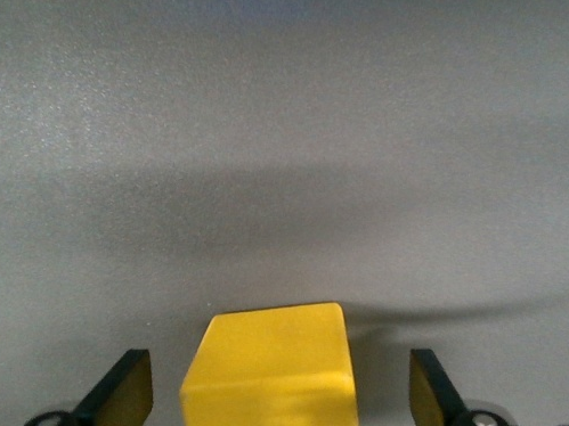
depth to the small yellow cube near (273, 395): 4.5 inches.
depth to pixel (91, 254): 6.4 inches.
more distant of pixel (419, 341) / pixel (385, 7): Pixel (419, 341).
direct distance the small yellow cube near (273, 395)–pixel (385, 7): 4.8 inches.
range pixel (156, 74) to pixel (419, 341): 5.3 inches.
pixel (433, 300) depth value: 6.3 inches.
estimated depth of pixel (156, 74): 5.9 inches.
